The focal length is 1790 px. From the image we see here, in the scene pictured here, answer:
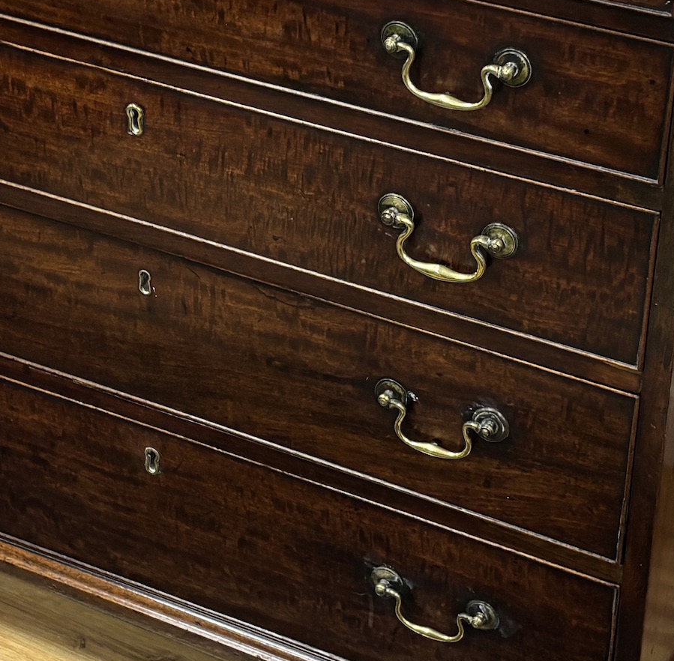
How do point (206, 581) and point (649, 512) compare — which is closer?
point (649, 512)

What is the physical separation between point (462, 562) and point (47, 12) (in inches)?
23.7

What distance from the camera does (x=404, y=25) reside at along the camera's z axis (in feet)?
4.33

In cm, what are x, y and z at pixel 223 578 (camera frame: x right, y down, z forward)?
(-11, 24, 175)

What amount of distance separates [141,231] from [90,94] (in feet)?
0.43

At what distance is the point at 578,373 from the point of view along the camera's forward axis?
1429 millimetres

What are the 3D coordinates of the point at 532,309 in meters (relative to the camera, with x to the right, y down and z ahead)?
(0.15, -0.02, 1.42)

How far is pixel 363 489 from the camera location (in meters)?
1.61

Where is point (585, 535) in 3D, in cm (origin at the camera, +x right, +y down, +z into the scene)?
(21, 17, 152)

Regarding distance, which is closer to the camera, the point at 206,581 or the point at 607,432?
the point at 607,432

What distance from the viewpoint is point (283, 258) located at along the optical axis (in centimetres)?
150

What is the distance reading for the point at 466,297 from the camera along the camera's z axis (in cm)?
144

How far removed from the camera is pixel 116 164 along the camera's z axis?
153cm

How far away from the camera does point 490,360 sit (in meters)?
1.47

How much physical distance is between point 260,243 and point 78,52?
0.73 feet

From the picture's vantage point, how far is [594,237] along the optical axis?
1.36 metres

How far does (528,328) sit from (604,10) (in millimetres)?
291

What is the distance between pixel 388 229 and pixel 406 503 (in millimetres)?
279

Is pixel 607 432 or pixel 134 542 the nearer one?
pixel 607 432

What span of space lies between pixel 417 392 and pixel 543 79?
1.09 ft

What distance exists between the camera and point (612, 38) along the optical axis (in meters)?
1.25
